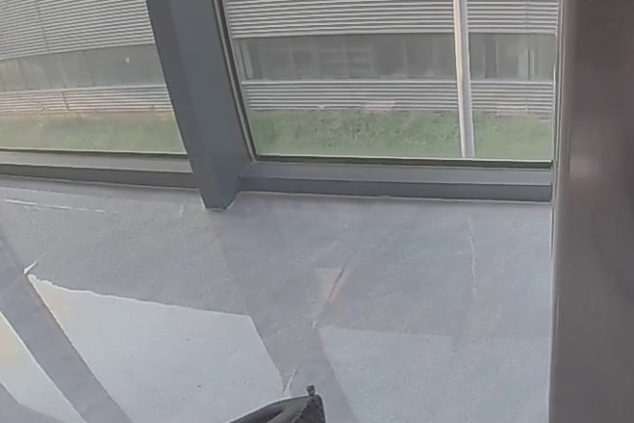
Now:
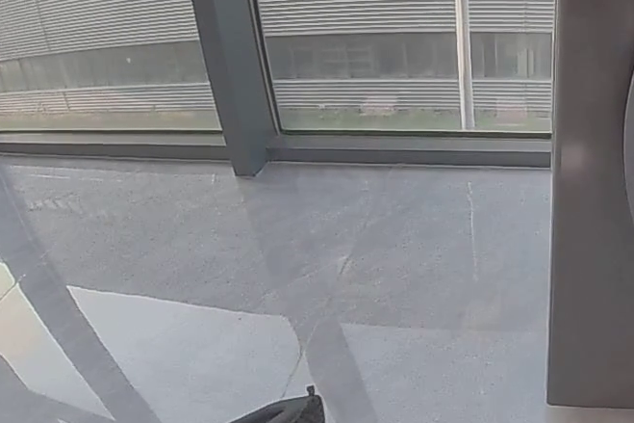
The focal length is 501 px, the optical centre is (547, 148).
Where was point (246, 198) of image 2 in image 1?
[218, 233]
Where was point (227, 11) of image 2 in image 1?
[193, 26]
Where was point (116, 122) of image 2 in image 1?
[89, 142]
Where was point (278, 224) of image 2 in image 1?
[251, 265]
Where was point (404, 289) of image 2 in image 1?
[387, 352]
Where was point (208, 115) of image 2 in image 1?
[181, 136]
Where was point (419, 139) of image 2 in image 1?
[409, 165]
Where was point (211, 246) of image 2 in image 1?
[178, 291]
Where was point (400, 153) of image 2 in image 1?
[387, 182]
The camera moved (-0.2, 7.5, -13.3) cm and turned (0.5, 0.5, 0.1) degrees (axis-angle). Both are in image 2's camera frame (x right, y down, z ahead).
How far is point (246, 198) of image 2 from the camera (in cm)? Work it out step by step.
Same point in image 1: (218, 233)
Lens distortion: too large to triangulate
Depth by eye ≈ 110.3 cm
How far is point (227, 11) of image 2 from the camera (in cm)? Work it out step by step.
Same point in image 1: (193, 26)
Lens distortion: too large to triangulate
Depth by eye ≈ 103.1 cm
